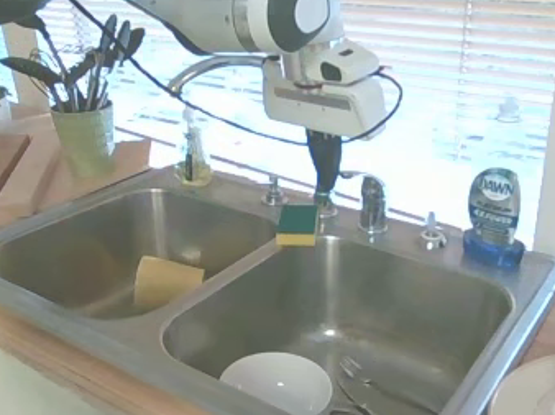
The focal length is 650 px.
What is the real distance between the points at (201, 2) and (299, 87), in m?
0.172
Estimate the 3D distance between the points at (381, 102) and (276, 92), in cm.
16.8
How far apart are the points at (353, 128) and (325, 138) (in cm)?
6.7
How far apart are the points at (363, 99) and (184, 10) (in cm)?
23.3
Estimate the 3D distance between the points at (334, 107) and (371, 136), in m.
0.064
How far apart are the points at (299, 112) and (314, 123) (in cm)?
2.9
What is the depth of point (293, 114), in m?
0.894
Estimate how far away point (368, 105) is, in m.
0.794
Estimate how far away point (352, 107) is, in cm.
80.6
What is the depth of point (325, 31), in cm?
78.8
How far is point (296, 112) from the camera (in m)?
0.888
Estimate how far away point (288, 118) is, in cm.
90.7
